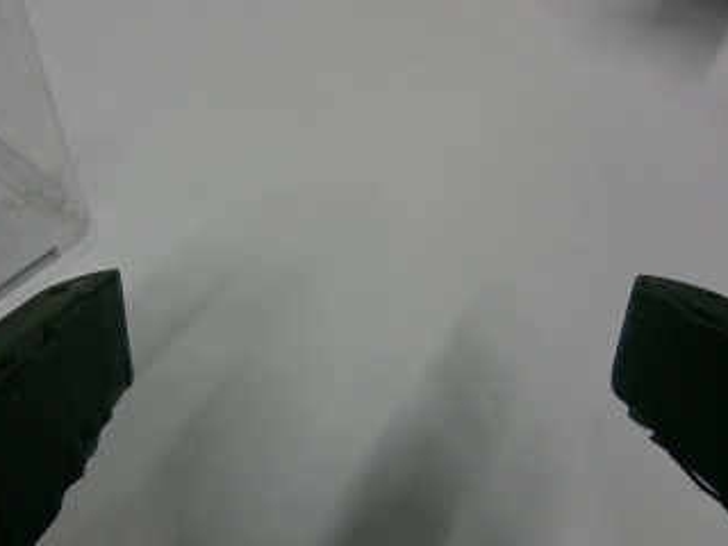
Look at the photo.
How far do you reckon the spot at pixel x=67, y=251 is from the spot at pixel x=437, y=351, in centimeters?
Approximately 10.6 centimeters.
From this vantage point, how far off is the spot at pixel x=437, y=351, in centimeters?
Approximately 14.2 centimeters.
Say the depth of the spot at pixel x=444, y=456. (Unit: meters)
Approximately 0.126 meters.
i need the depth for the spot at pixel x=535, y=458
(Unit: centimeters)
Approximately 13.2 centimeters.
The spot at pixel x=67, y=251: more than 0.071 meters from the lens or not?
Yes.
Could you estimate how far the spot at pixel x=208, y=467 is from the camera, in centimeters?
Approximately 10.9 centimeters.
